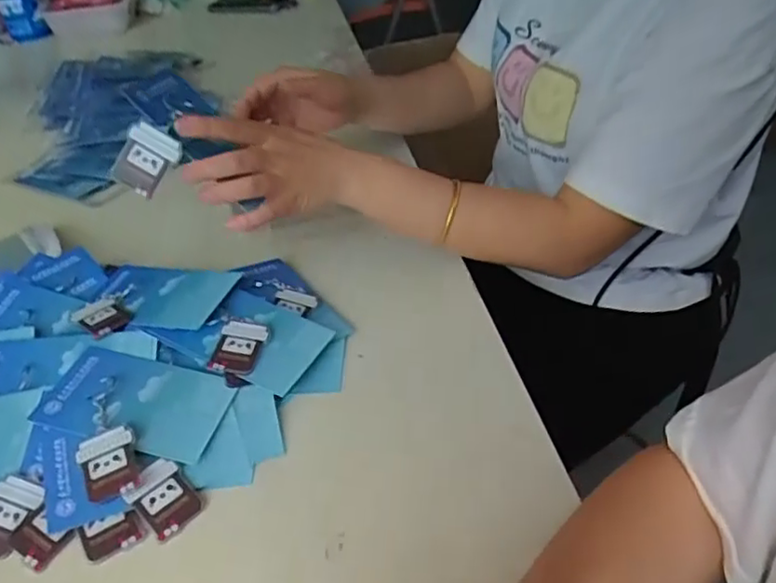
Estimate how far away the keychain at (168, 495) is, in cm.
43.7
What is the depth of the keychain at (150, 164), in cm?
50.7
